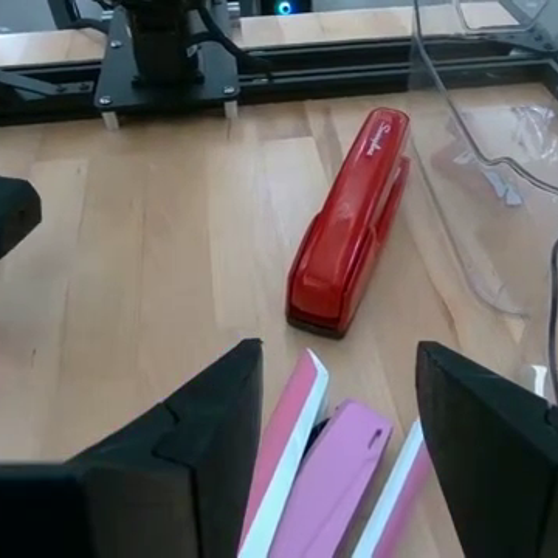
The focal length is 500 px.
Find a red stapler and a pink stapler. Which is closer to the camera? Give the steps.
Red stapler: pixel (352, 222), depth ≈ 29.4 cm
Pink stapler: pixel (349, 447), depth ≈ 22.9 cm
Compare the depths: 22.9 < 29.4
Answer: pink stapler
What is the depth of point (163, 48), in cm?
42.2
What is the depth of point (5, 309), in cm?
31.5
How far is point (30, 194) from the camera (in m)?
0.26
